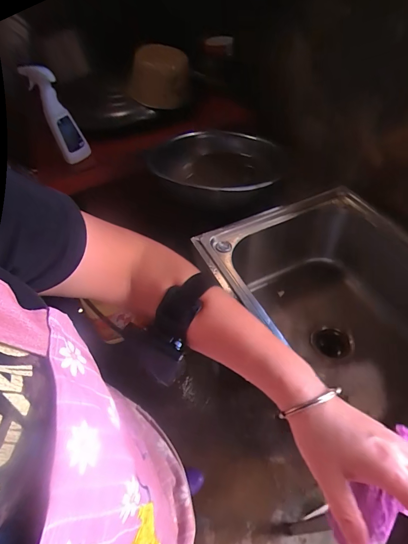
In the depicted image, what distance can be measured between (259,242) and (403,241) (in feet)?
1.107

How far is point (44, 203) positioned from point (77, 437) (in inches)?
6.68

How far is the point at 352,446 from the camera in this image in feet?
0.777

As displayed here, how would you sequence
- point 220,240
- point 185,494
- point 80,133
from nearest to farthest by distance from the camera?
point 185,494, point 220,240, point 80,133

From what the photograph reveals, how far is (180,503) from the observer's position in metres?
0.348

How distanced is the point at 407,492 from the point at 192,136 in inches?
38.64

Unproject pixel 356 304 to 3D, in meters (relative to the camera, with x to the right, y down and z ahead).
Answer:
(0.419, 0.088, 0.881)

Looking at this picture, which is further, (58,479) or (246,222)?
(246,222)

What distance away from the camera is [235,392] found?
4.126 ft

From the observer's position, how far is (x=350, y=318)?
2.877ft

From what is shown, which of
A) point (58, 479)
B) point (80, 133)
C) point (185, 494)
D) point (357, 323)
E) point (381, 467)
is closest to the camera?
point (58, 479)

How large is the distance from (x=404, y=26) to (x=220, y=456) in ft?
4.503

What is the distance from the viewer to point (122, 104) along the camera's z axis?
1108 mm

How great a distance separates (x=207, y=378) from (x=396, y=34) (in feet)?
3.967

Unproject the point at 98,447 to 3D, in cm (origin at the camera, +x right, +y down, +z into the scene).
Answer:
(-6.3, 10.6, 19.3)

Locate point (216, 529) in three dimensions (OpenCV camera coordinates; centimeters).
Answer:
(3.9, 82.6, 103.1)

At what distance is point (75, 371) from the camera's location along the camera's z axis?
208 mm

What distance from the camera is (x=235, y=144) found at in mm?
1053

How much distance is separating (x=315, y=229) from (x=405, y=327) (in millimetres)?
334

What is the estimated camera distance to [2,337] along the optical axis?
0.177 meters

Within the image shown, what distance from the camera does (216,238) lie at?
777mm

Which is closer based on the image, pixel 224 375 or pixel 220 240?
pixel 220 240

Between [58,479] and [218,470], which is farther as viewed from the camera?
[218,470]
